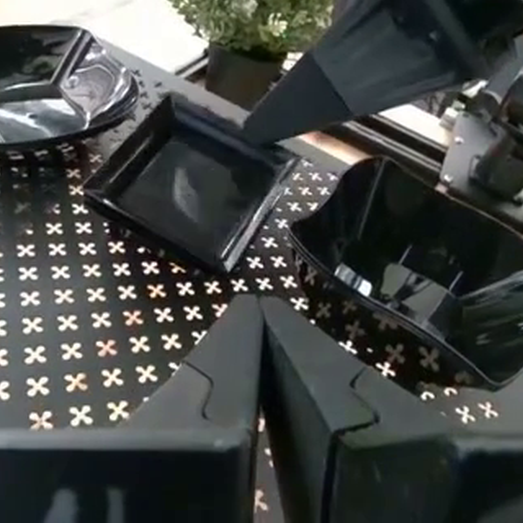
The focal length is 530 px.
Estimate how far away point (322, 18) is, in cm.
49.1
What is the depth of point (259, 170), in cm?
24.2
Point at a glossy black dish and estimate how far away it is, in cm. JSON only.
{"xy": [30, 89], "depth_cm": 23.4}
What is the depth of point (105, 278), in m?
0.192
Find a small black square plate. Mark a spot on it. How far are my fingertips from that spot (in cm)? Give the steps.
Where the fingertips would meet: at (266, 325), depth ~ 11.0 cm
Small black square plate: at (187, 187), depth ~ 22.6 cm
Ahead = object depth - fingertip depth = 22.6 - 11.0 = 11.6 cm
Right of the fingertips ~ -2.3 cm
Down from the fingertips ~ -3.9 cm
Distance = sqrt(ahead**2 + right**2 + down**2) = sqrt(11.6**2 + (-2.3)**2 + (-3.9)**2) = 12.5 cm
